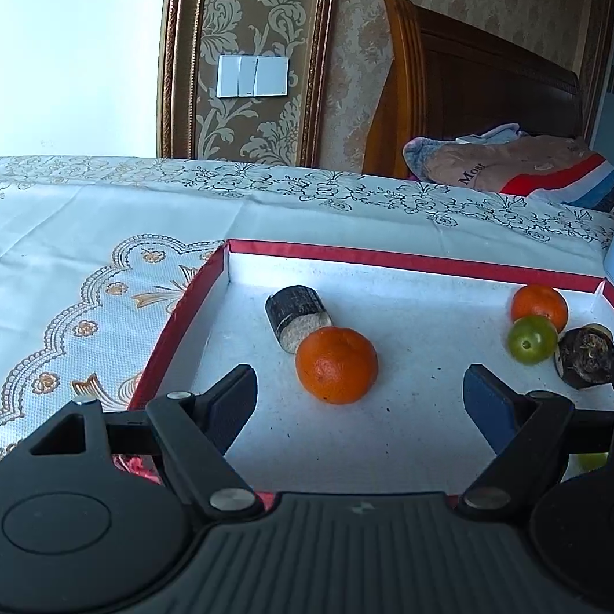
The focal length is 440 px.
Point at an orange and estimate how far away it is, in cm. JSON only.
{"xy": [335, 362], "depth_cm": 21.4}
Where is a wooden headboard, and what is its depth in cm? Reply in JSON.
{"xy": [457, 79], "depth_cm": 128.1}
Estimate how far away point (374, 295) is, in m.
0.323
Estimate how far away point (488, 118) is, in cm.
149.8
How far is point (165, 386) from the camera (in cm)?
19.4
